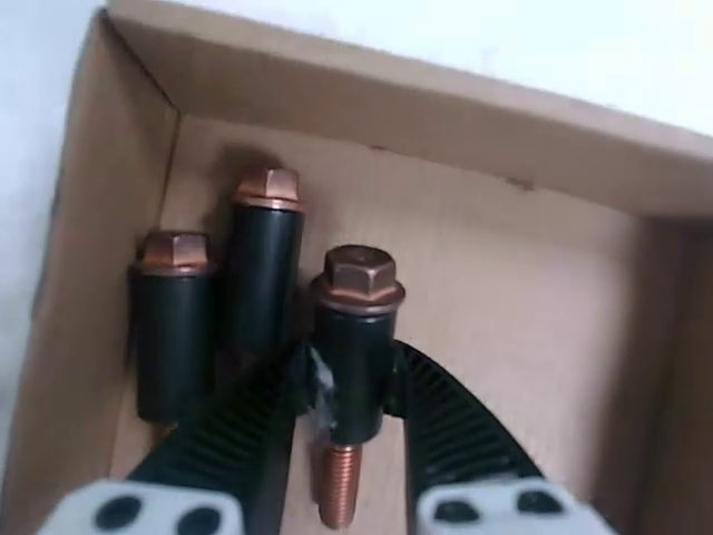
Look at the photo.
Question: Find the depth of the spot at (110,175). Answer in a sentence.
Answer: Looking through the camera, the spot at (110,175) is about 0.104 metres away.

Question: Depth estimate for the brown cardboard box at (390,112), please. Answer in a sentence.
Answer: Along the camera's viewing axis, the brown cardboard box at (390,112) is 0.102 metres out.

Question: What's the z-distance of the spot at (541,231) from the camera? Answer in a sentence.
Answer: Looking through the camera, the spot at (541,231) is about 0.140 metres away.

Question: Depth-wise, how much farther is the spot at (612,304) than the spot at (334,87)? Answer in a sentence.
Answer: Taking the spot at (334,87) as the reference, the spot at (612,304) is farther away by 0.049 metres.

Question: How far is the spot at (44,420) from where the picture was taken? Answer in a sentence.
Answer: From the lens, the spot at (44,420) is about 0.099 metres away.

